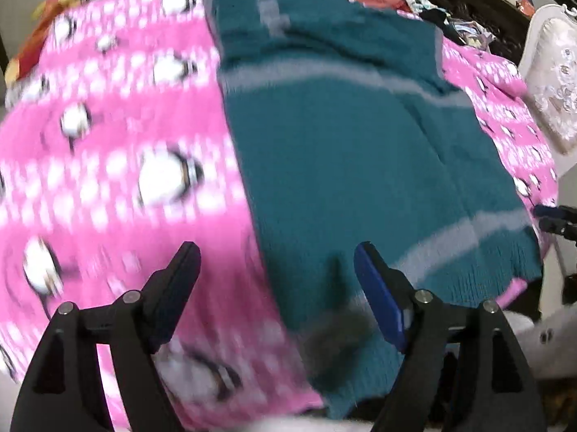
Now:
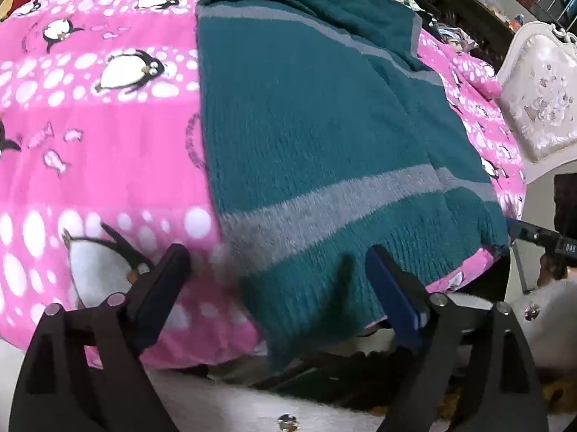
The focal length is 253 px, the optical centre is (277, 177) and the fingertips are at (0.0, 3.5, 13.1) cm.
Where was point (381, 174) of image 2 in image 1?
[422, 243]
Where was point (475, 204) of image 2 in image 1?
[507, 244]
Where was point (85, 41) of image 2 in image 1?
[109, 137]
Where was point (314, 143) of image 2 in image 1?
[359, 231]
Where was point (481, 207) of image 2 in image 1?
[514, 243]
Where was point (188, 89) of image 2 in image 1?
[234, 198]
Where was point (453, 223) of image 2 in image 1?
[487, 270]
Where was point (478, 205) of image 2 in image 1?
[510, 243]
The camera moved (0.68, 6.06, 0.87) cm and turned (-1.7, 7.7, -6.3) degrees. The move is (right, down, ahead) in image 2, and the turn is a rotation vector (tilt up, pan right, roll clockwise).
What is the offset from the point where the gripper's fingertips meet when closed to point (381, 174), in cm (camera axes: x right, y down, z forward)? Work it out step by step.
Match in image 1: (422, 243)
Lens distortion: too large to triangulate
Depth by eye ≈ 16.8 cm
Right of the camera ≈ 7.4 cm
Down from the camera ≈ -0.2 cm
Offset = (right, down, depth) − fingertips = (7.4, -0.2, 16.8) − (0.0, 3.5, 13.1) = (7.4, -3.7, 3.7) cm
Between the fingers? no
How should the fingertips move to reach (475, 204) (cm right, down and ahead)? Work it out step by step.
Match in image 1: (507, 244)
Lens distortion: too large to triangulate
Depth by eye ≈ 19.9 cm
Right of the camera ≈ 20.3 cm
Down from the camera ≈ 2.8 cm
Offset = (right, down, depth) − fingertips = (20.3, 2.8, 19.9) − (0.0, 3.5, 13.1) = (20.3, -0.7, 6.8) cm
Between the fingers? no
